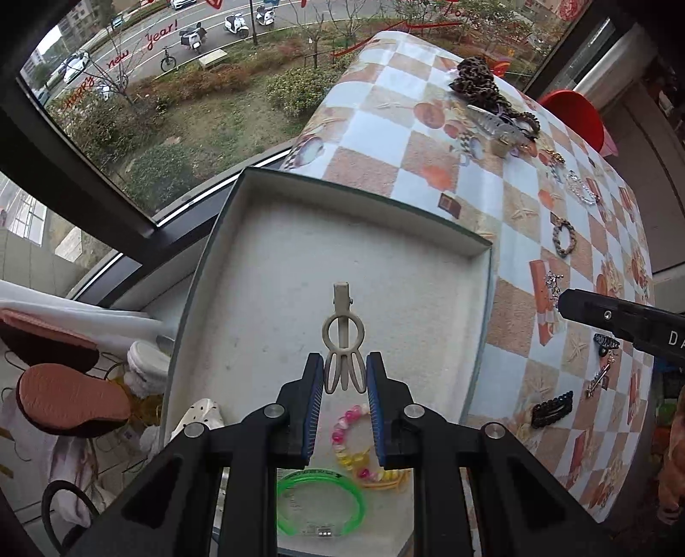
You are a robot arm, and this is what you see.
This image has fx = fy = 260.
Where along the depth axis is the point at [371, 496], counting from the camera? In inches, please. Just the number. 7.0
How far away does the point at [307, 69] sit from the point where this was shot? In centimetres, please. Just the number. 142.5
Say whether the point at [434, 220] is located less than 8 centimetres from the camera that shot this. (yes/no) No.
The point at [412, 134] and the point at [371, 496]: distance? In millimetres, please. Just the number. 366
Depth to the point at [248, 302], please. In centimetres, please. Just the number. 19.7
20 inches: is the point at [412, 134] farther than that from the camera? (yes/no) No.
